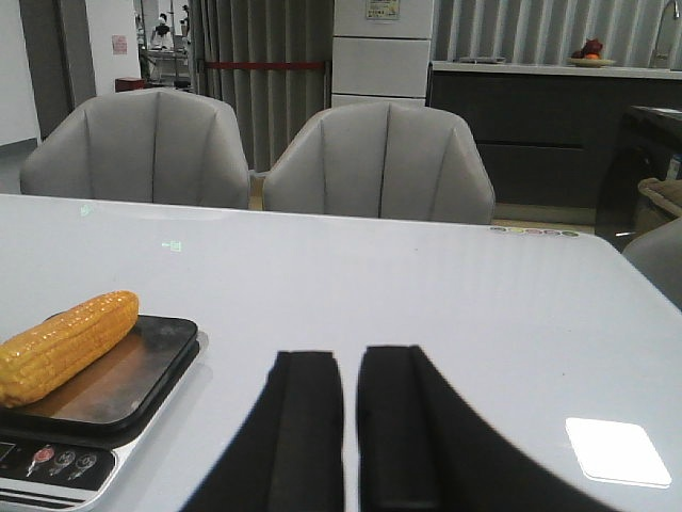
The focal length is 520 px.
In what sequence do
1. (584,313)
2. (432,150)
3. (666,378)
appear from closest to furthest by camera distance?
(666,378) → (584,313) → (432,150)

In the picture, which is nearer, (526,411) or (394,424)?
(394,424)

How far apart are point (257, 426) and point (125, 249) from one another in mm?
697

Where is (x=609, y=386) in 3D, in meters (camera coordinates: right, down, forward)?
(0.237, 0.125, 0.462)

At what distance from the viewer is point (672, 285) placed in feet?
2.39

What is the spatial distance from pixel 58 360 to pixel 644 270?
723mm

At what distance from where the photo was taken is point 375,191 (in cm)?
117.0

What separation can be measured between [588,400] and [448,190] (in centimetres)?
67.7

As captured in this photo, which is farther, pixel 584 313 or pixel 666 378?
pixel 584 313

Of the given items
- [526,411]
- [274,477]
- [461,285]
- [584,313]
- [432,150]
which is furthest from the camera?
[432,150]

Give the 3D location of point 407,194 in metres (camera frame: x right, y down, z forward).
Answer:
(0.152, -0.106, 1.139)

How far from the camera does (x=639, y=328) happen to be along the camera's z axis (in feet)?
1.85

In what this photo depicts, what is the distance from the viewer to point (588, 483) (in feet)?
1.18

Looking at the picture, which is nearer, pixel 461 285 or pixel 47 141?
pixel 461 285

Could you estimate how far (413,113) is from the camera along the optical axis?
1155 mm

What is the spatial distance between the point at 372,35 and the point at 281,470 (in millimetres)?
3192

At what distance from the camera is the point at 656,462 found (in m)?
0.38

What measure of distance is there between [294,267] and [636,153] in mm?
1631

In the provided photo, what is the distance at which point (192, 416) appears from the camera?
0.40 metres

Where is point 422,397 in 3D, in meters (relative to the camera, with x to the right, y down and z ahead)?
(0.016, 0.028, 0.096)

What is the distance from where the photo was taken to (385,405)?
9.6 centimetres

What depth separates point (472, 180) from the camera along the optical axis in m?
1.03

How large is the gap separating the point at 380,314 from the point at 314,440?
1.610 feet
